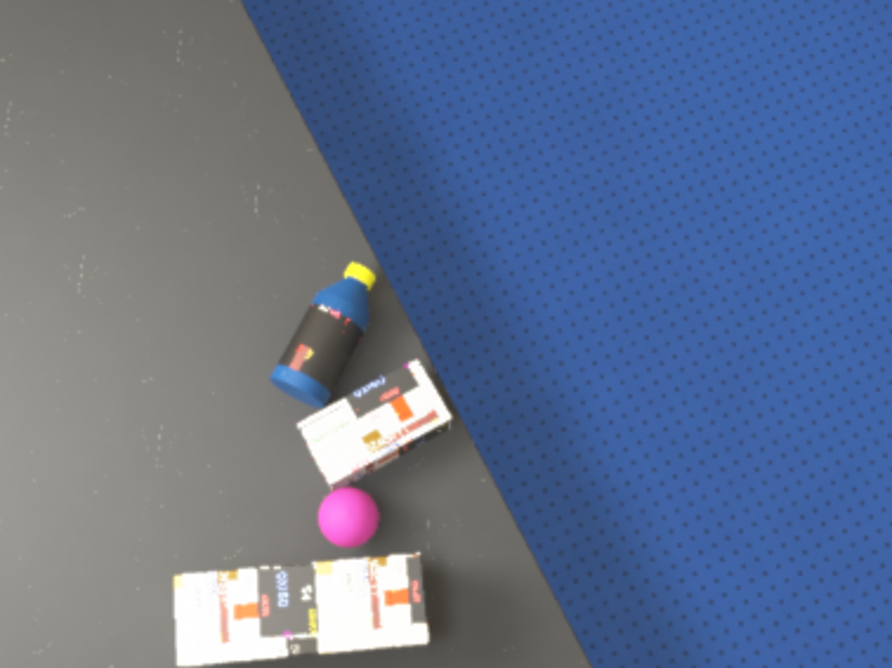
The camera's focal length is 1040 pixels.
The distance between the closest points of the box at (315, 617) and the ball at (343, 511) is 1.8 centimetres.
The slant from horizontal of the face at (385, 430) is 0 deg.
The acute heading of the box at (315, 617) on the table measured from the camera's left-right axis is 6 deg.
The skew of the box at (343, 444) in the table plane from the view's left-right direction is 30 deg.
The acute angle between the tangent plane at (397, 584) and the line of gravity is 90 deg.
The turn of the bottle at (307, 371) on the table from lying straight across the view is 64 deg.
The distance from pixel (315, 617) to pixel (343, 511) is 10.8 centimetres.
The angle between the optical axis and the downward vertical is 18 deg.
